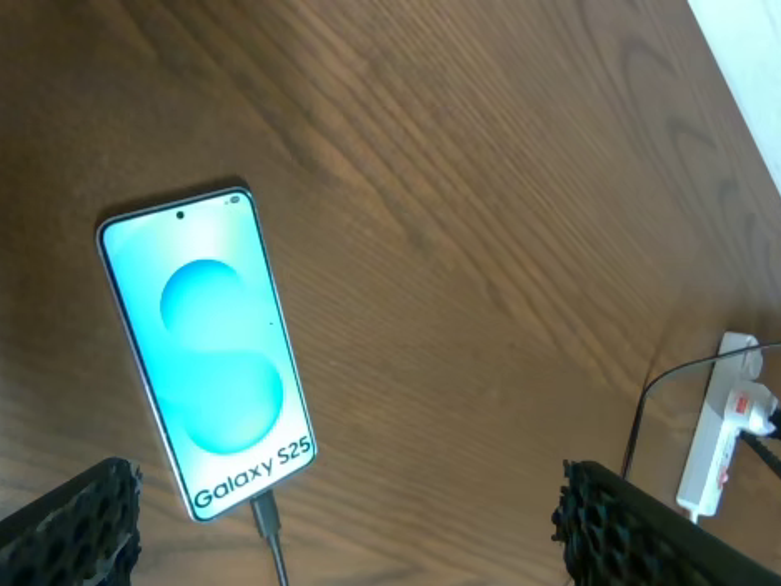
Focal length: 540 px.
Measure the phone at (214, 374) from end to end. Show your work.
Physical size ≈ 14.2 cm
Opposite edges: (171, 204), (246, 497)
Size in the image = √((246 - 171)² + (497 - 204)²) = 302 px
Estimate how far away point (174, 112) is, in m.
0.229
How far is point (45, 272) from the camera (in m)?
0.207
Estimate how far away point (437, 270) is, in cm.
33.3
